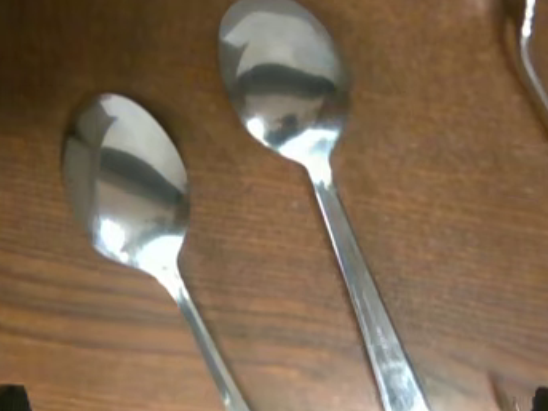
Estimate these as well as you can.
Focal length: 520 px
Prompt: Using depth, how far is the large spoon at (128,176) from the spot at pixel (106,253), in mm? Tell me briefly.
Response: distance from the large spoon at (128,176) to the spot at pixel (106,253) is roughly 29 mm

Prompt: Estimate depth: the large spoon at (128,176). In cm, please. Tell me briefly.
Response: The large spoon at (128,176) appears at a camera distance of 18.7 cm.

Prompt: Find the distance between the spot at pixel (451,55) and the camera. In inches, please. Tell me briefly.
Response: The spot at pixel (451,55) appears at a camera distance of 7.7 in.

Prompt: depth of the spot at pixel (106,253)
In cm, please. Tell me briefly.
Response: The spot at pixel (106,253) sits 18.5 cm from the camera.

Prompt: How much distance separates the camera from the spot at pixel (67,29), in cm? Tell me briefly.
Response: From where the picture was taken, the spot at pixel (67,29) is about 18.7 cm away.

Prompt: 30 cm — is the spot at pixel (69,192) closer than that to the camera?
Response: yes

